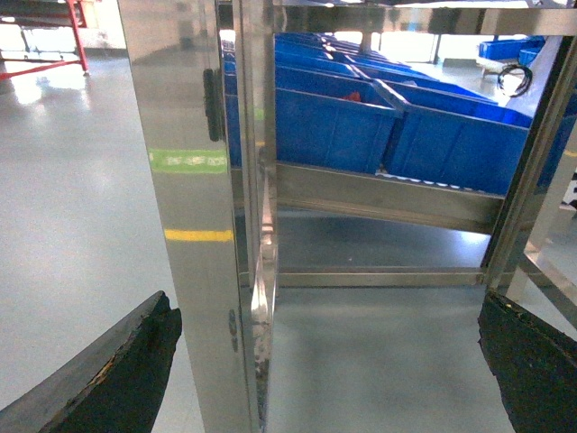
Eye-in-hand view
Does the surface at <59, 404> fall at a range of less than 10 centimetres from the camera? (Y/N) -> Y
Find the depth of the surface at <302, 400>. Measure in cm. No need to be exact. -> approx. 69 centimetres
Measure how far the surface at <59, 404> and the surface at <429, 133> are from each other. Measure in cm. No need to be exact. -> approx. 89 centimetres
